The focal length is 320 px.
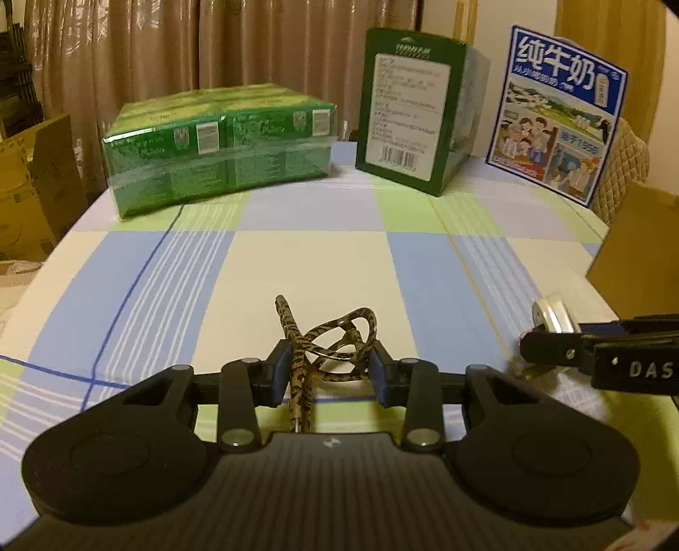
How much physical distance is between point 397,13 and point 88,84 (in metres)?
1.387

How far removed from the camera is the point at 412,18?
3.101 feet

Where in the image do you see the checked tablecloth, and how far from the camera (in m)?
(297,263), 0.263 m

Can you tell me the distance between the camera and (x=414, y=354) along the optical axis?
199 millimetres

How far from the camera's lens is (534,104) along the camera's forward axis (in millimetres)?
408

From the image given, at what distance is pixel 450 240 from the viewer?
30.9cm

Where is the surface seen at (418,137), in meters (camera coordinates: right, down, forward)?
(0.106, -0.162, 0.352)

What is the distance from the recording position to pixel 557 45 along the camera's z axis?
32.0 centimetres

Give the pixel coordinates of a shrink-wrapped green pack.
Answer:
(221, 153)

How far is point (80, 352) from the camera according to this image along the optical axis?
0.169 meters

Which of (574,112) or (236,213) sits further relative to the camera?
(574,112)

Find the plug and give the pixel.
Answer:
(554, 314)

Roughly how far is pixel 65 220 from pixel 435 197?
3.370ft

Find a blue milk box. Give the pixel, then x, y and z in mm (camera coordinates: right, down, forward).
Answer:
(556, 115), at (388, -267, 393)

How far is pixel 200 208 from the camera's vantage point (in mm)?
318

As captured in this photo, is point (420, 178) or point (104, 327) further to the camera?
point (420, 178)

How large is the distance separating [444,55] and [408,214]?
0.193 metres

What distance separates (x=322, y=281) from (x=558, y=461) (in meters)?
0.215

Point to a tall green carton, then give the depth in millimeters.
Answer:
(408,110), 340 millimeters

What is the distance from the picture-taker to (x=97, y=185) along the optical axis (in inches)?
48.96

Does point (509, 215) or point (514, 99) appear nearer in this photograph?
point (509, 215)

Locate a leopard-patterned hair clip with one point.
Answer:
[335, 335]

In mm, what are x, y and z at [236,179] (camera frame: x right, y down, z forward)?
(-106, -102, 335)
